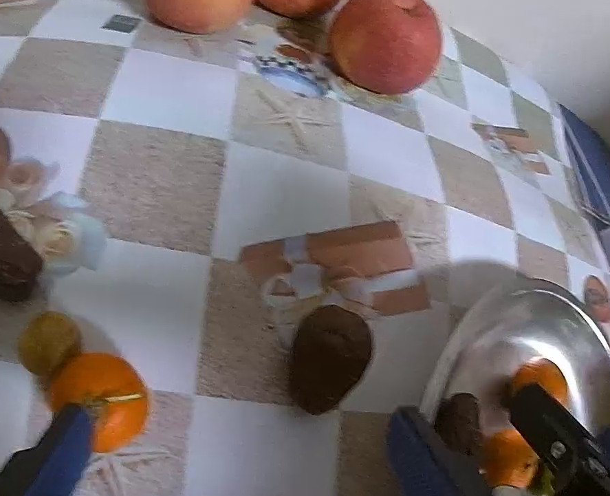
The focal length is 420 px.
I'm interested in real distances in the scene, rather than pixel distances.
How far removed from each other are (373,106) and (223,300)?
171mm

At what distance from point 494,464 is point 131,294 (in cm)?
19.5

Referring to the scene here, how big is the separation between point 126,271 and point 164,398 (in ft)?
0.185

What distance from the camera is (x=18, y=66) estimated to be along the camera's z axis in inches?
7.18

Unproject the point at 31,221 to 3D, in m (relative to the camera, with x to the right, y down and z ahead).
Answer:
(-0.119, -0.015, 0.158)

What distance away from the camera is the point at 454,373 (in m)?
0.209

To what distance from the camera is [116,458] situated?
0.447 feet

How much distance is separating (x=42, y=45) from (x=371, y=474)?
29.3 centimetres

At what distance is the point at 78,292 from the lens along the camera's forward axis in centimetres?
15.6

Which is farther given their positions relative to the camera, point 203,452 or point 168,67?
point 168,67

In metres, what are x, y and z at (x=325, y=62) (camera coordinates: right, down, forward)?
(0.018, -0.131, 0.279)

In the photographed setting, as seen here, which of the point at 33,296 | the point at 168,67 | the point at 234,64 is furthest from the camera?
the point at 234,64

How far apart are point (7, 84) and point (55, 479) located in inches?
8.12

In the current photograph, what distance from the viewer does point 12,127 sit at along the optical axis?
0.169m

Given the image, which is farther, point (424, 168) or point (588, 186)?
point (588, 186)

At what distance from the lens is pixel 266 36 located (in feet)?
0.893

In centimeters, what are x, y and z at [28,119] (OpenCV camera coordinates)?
(-13.5, -7.0, 17.3)

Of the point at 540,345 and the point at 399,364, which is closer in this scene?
the point at 399,364

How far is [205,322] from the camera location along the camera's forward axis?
0.173m

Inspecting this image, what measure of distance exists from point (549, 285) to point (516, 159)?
0.483ft

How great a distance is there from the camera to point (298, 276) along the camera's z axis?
19.8 centimetres

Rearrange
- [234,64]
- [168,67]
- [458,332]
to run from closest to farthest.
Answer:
[458,332]
[168,67]
[234,64]

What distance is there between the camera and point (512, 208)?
0.923ft
